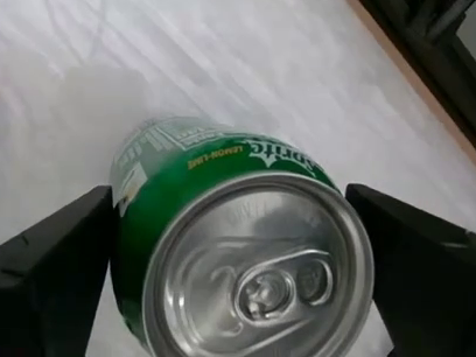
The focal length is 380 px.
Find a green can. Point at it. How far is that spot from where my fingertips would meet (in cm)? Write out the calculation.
Where the fingertips would meet: at (232, 211), depth ~ 10.9 cm
Green can: at (231, 242), depth ~ 8.1 cm
Ahead = object depth - fingertip depth = 8.1 - 10.9 = -2.8 cm
Right of the fingertips ~ -0.3 cm
Down from the fingertips ~ 0.2 cm
Total distance = sqrt(ahead**2 + right**2 + down**2) = sqrt((-2.8)**2 + (-0.3)**2 + 0.2**2) = 2.8 cm
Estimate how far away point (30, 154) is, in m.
0.188
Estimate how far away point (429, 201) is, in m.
0.234
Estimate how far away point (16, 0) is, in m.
0.178
